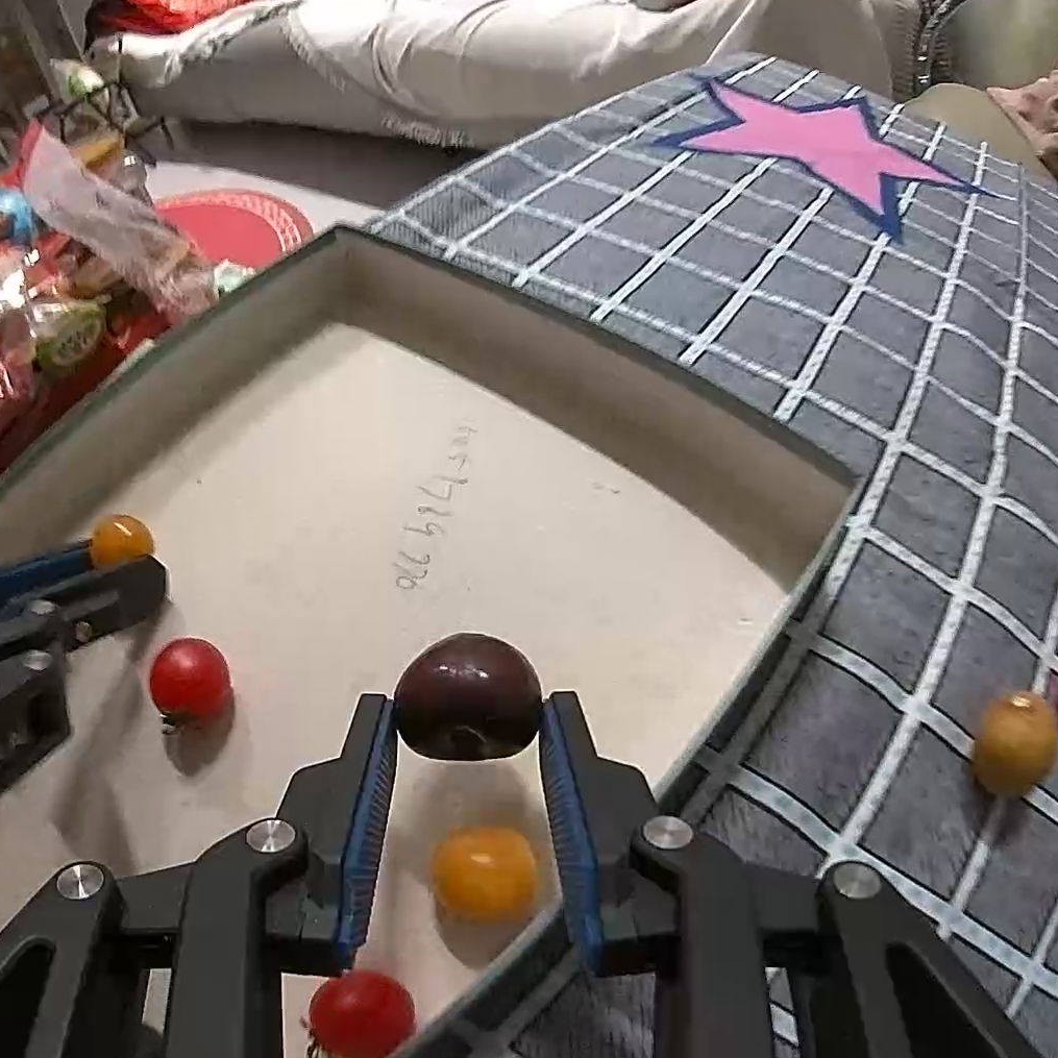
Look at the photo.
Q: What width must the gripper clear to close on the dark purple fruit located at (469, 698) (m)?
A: 0.028 metres.
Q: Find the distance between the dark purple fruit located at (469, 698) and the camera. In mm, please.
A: 114 millimetres.
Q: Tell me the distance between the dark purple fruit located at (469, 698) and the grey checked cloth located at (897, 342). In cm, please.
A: 22.2 centimetres.
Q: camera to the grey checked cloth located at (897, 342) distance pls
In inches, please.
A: 7.9 inches.
